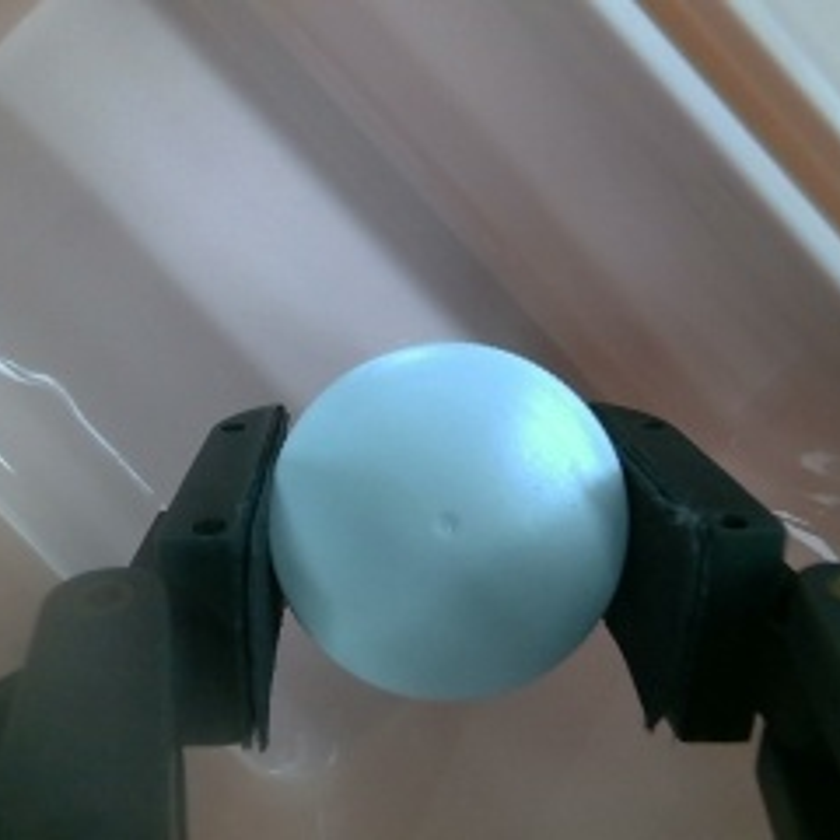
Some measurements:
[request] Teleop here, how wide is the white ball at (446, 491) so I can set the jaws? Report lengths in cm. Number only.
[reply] 4.0
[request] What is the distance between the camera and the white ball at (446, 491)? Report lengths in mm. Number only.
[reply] 82
